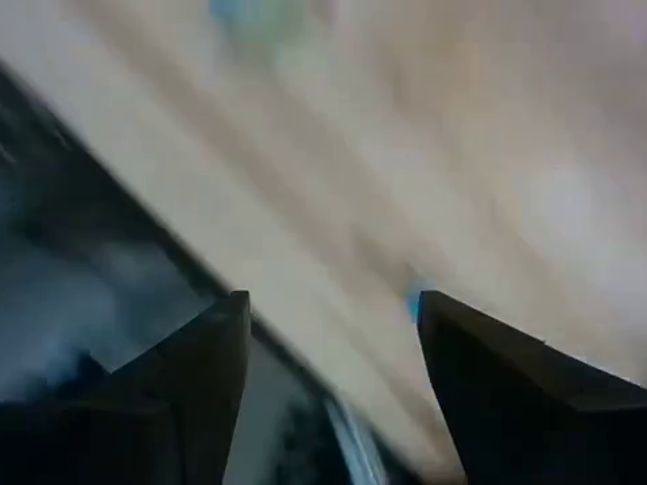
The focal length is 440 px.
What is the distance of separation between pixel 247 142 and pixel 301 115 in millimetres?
40

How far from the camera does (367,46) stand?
238 mm

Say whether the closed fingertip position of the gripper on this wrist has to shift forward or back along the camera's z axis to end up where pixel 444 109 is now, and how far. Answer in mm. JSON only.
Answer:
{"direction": "forward", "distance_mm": 135}

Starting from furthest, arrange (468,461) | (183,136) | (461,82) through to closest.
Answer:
1. (183,136)
2. (461,82)
3. (468,461)

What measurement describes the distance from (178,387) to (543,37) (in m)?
0.239

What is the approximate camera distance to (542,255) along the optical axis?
0.269 metres

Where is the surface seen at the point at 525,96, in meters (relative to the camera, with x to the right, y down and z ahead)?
(0.105, -0.077, 0.233)

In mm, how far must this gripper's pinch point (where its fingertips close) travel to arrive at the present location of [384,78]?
175

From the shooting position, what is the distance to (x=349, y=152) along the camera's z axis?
0.266 metres

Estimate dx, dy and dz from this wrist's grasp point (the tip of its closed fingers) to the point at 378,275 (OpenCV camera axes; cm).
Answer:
(3.1, 0.5, 19.0)

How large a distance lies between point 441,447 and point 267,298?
18.7cm

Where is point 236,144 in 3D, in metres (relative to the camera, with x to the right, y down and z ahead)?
(-0.056, -0.063, 0.279)

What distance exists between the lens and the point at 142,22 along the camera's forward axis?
25.7 cm

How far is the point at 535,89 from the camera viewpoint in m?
0.231

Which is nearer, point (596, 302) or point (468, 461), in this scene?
point (468, 461)

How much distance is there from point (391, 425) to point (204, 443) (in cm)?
32.1

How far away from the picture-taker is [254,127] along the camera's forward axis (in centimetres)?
27.2

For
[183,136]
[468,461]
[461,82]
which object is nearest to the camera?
[468,461]

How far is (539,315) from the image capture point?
0.288 m

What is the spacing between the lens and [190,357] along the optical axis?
2.74 inches

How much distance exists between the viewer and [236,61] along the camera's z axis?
0.838 ft

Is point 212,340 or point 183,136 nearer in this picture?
point 212,340

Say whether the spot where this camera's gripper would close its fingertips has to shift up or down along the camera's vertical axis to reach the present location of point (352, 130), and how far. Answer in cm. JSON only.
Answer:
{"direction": "up", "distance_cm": 8.4}

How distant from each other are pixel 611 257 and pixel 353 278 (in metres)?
0.154

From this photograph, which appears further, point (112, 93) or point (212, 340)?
point (112, 93)

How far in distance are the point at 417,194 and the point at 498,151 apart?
51 millimetres

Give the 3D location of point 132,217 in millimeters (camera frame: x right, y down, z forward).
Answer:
(-143, -19, 321)
